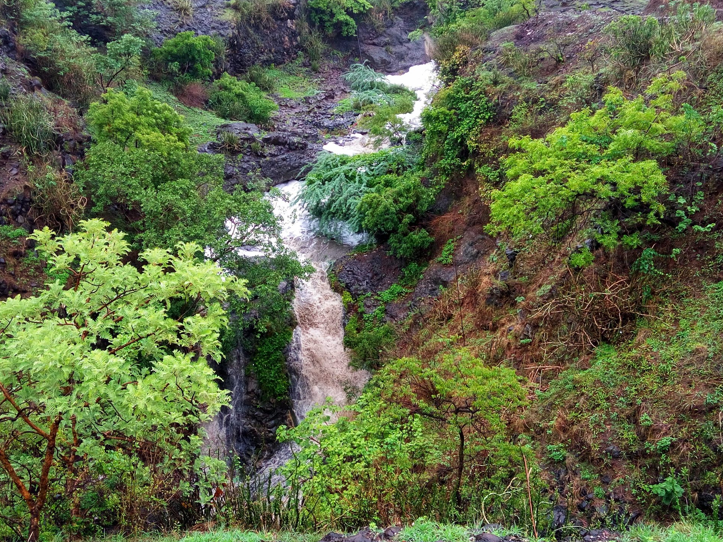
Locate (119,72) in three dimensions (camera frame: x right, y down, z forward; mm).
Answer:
(-8909, -7318, 17870)

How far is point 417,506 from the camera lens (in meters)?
5.78

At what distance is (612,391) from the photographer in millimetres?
7721

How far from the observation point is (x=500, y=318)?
10.8 m

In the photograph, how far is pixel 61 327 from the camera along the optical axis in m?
4.73

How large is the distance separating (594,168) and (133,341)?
6784 millimetres

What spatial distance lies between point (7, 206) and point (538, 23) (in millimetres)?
16872

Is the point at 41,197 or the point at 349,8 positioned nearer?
the point at 41,197

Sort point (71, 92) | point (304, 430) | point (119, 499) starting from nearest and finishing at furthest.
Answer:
1. point (119, 499)
2. point (304, 430)
3. point (71, 92)

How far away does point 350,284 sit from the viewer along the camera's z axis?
48.6ft

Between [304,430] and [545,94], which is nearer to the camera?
[304,430]

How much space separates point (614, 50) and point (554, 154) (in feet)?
19.0

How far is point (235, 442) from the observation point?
11725 millimetres

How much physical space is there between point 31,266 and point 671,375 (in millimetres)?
12515

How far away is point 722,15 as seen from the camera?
467 inches

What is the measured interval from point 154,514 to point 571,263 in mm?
7731

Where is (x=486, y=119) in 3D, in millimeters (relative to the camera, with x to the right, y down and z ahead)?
(3454, -4194, 14005)

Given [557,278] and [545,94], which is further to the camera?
[545,94]

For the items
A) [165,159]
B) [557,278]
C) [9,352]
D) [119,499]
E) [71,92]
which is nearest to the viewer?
[9,352]

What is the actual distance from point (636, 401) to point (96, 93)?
57.8 feet

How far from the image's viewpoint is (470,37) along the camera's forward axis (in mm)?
18452

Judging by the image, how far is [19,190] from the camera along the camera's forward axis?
1158 centimetres

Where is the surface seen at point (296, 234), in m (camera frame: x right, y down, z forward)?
(-2.25, -1.25, 16.94)
